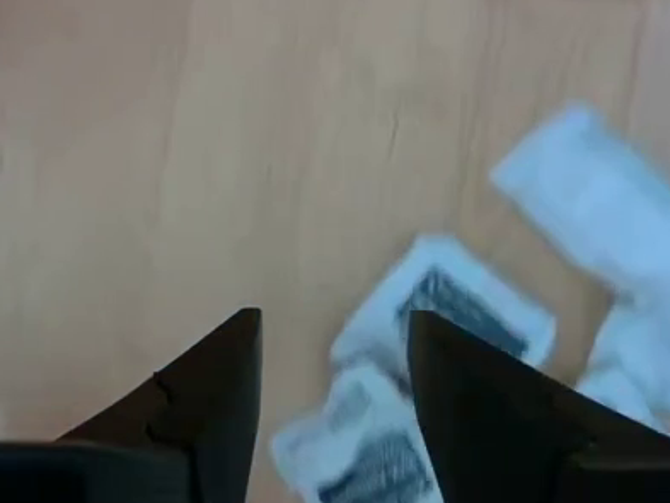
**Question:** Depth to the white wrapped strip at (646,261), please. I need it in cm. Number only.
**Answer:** 18.5

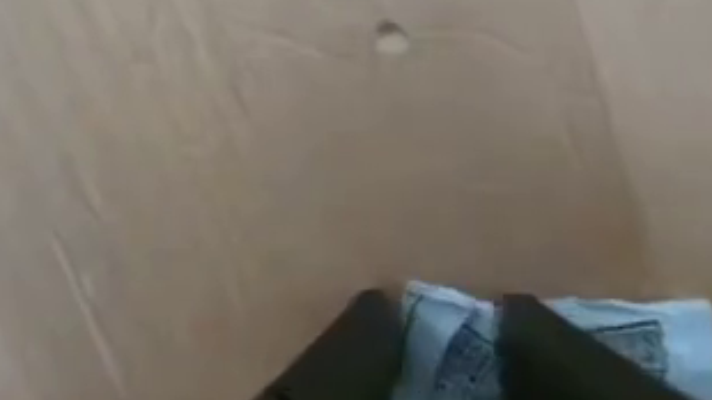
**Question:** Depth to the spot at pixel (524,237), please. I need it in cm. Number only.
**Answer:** 9.3

